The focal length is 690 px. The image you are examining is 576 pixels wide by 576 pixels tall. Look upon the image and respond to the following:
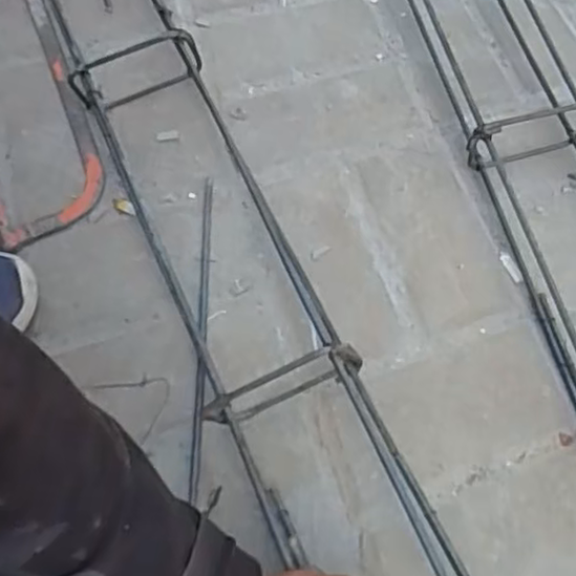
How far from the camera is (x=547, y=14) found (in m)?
0.735

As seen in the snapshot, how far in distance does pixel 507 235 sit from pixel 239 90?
1.028 feet

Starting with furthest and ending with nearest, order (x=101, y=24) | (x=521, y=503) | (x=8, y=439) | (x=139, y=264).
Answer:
(x=101, y=24) > (x=139, y=264) > (x=521, y=503) > (x=8, y=439)

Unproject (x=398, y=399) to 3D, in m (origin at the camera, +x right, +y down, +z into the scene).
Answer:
(0.096, 0.091, 0.601)

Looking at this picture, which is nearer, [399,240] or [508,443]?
[508,443]

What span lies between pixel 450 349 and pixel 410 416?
68 millimetres

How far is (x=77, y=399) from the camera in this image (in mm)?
384

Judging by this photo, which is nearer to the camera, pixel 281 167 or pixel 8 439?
pixel 8 439

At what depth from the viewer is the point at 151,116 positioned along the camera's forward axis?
27.45 inches

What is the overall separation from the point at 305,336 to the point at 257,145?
7.94 inches

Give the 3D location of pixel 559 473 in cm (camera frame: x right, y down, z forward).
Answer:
(22.4, 14.8, 57.4)

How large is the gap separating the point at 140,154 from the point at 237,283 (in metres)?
0.169

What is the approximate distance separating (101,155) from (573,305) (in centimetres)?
47.3

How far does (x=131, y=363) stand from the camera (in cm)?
61.7

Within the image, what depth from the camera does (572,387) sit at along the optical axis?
1.943 feet

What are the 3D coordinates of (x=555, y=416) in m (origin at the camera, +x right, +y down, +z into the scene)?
(0.228, 0.106, 0.587)

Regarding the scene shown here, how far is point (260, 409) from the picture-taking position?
601 mm

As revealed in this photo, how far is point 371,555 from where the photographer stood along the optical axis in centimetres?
56.6

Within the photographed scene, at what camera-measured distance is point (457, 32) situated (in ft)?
2.420

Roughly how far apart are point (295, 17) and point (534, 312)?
41.6 centimetres

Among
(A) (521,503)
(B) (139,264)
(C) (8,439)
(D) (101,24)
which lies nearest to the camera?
(C) (8,439)

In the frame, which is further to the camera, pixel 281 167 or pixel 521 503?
pixel 281 167

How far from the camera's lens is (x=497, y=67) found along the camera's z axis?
0.721 metres
